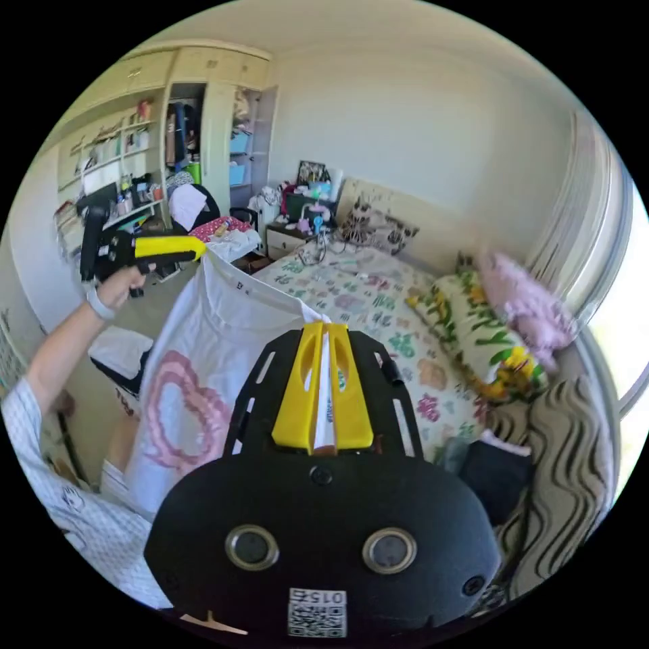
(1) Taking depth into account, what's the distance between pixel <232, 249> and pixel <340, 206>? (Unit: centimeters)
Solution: 132.6
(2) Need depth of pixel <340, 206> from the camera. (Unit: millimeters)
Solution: 1926
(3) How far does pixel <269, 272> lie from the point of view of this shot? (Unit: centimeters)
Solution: 132.5
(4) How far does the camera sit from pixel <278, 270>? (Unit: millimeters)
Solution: 1359
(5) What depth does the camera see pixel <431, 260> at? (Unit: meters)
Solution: 1.736
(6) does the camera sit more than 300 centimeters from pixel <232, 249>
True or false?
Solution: false
